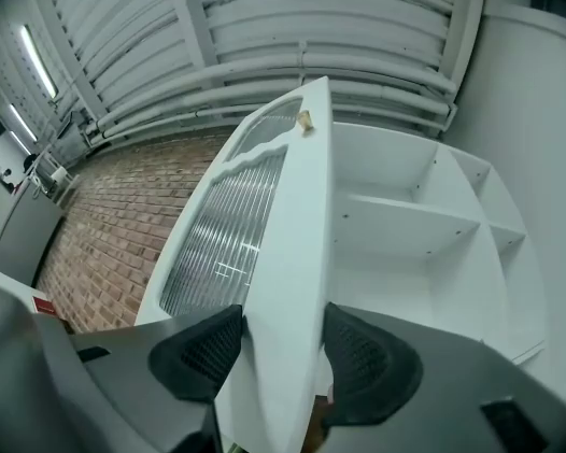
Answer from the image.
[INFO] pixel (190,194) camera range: 78.2 cm
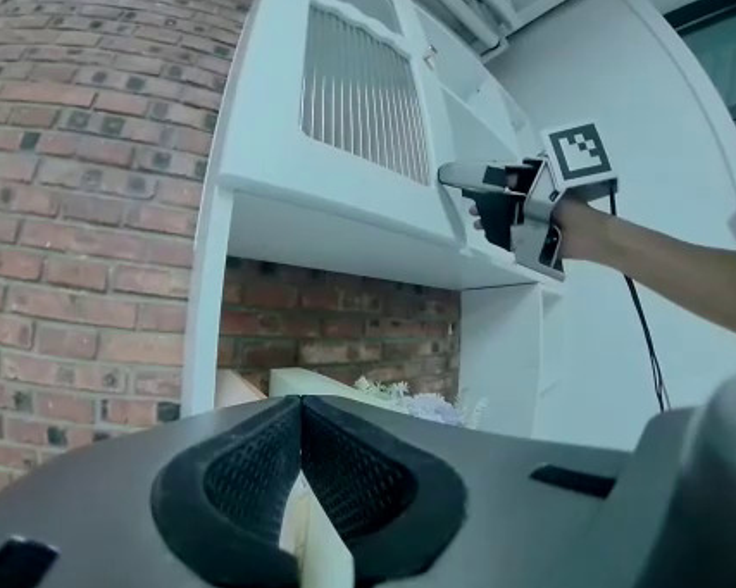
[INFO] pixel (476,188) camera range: 28.7 cm
